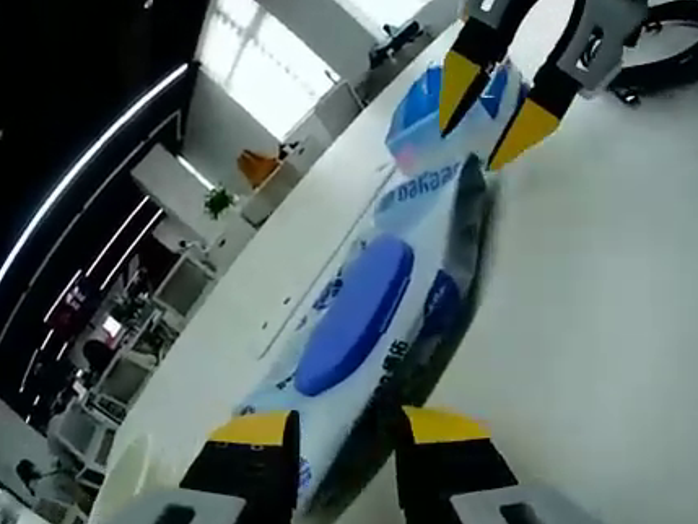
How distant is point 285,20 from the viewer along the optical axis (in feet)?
8.48

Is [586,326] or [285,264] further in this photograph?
[285,264]

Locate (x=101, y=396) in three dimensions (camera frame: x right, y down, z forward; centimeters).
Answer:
(-185.5, 102.4, 195.2)

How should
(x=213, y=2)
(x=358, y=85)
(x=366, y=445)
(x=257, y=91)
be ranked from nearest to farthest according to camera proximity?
(x=366, y=445) → (x=358, y=85) → (x=213, y=2) → (x=257, y=91)

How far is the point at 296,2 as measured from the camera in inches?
92.21

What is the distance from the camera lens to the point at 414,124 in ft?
0.84

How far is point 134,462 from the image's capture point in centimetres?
38.5

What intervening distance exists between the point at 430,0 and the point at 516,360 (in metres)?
2.57

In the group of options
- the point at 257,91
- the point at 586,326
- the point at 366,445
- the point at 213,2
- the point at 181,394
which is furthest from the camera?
the point at 257,91

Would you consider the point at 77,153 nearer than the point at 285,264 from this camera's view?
No

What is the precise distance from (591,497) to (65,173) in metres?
4.44

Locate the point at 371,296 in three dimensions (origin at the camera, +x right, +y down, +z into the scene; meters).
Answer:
(0.012, 0.019, 0.183)

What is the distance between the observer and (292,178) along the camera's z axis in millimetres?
3224

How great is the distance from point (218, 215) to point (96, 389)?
2.13m

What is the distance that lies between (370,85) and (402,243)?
8.187 feet

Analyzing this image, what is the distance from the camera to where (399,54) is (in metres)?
1.95

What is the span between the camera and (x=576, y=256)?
4.93 inches

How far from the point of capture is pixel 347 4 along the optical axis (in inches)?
86.75

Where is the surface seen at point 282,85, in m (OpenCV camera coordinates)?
(-0.754, -1.958, 3.438)

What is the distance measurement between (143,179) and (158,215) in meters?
0.69

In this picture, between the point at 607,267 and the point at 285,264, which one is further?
the point at 285,264

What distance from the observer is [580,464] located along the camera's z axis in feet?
0.24

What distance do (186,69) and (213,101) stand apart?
2.329ft
